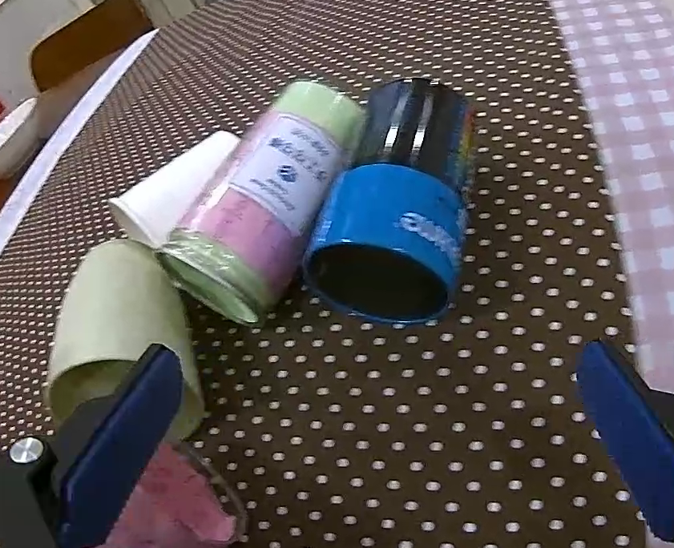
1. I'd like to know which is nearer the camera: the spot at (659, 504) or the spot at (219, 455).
the spot at (659, 504)
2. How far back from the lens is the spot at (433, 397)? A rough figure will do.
8 in
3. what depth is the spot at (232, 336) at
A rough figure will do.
11 in
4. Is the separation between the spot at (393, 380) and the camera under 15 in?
yes
